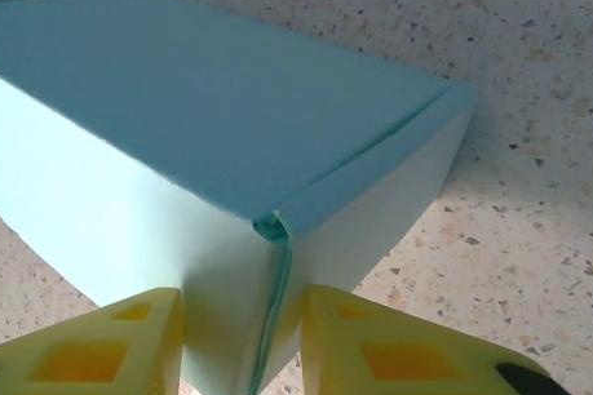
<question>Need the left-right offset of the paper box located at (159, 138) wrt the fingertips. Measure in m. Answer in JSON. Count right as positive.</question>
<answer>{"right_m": -0.016}</answer>
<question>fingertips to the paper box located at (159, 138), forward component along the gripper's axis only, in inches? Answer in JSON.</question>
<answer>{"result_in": 0.8}</answer>
